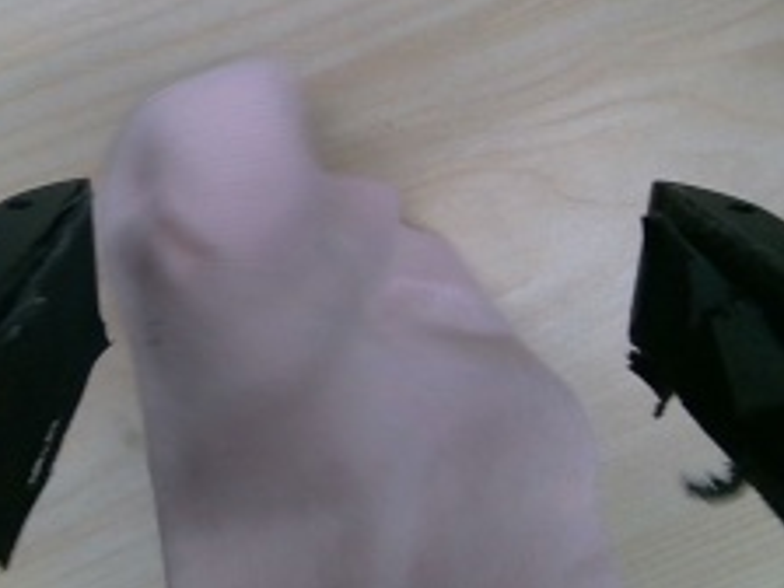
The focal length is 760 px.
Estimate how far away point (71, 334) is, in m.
0.09
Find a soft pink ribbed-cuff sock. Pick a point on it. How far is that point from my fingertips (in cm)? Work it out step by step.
Where the fingertips would meet: at (365, 239), depth: about 11.4 cm
Soft pink ribbed-cuff sock: at (369, 446), depth: about 15.1 cm
Ahead = object depth - fingertip depth = 15.1 - 11.4 = 3.7 cm
Right of the fingertips: about 0.4 cm
Down from the fingertips: about 4.3 cm
Total distance = sqrt(ahead^2 + right^2 + down^2) = sqrt(3.7^2 + 0.4^2 + 4.3^2) = 5.7 cm
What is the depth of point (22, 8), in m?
0.16
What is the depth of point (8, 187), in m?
0.17
